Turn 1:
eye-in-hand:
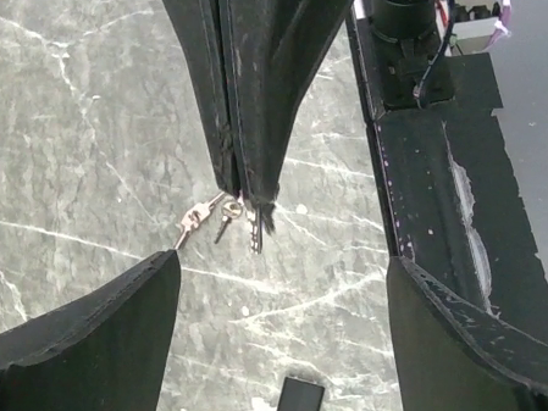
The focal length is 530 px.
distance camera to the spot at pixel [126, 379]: 107 millimeters
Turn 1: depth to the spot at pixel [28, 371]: 71 millimeters
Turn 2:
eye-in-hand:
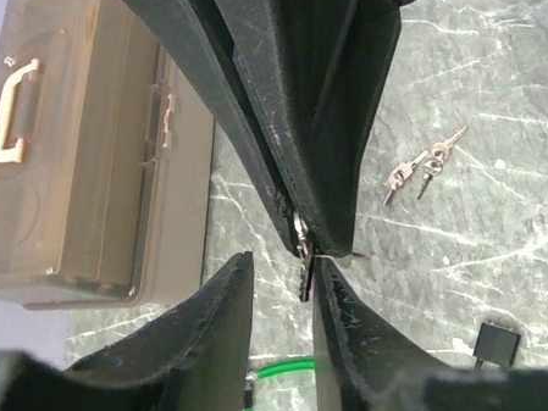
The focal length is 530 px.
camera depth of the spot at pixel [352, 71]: 164 millimeters
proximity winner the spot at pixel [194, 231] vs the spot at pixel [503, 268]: the spot at pixel [503, 268]
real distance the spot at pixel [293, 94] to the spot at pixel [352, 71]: 37 millimeters
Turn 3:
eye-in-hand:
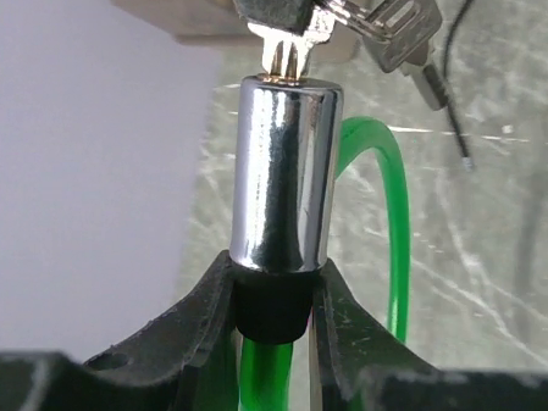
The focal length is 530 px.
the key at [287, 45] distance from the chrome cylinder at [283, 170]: 25 millimeters
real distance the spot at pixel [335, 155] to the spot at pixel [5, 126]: 594 millimeters
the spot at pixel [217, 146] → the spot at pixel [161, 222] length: 135 millimeters
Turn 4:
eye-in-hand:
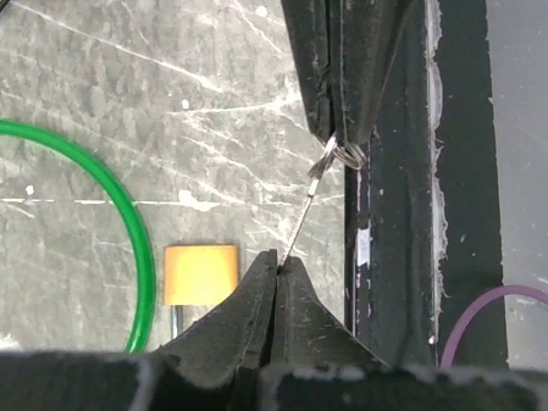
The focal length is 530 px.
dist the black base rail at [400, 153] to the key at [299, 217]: 101 millimeters
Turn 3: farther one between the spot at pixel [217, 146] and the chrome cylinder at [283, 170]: the spot at pixel [217, 146]
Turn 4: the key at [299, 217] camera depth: 422 millimeters
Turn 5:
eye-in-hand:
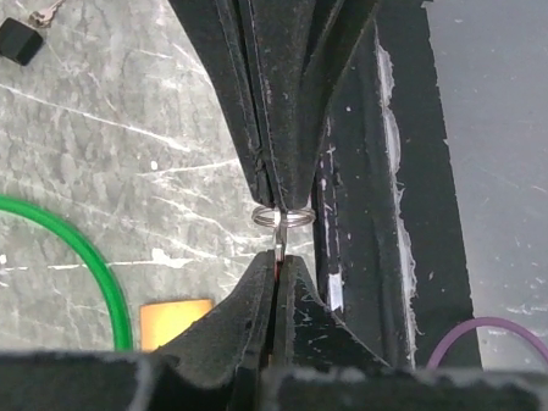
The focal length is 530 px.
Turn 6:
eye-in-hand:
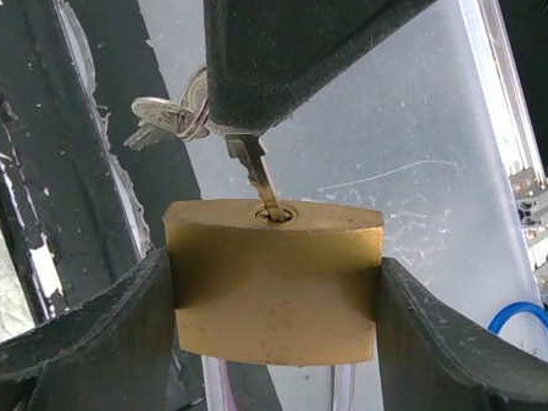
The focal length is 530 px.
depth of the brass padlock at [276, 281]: 134 millimeters
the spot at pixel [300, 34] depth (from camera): 91 millimeters
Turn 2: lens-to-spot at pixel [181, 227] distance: 637 millimeters
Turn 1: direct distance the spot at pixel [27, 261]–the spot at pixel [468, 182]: 426 millimeters
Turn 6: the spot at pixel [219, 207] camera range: 141 millimeters
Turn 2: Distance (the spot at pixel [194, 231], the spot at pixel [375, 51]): 522 millimeters
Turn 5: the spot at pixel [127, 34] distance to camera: 498 millimeters
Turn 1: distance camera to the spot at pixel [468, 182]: 472 millimeters
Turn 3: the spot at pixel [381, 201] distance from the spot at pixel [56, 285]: 424 millimeters
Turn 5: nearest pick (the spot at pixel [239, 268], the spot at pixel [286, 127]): the spot at pixel [286, 127]
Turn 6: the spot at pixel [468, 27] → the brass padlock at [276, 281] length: 560 millimeters
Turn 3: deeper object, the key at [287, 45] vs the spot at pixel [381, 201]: the spot at pixel [381, 201]
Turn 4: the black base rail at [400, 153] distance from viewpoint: 434 millimeters
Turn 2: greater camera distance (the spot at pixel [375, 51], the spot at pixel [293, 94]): the spot at pixel [375, 51]
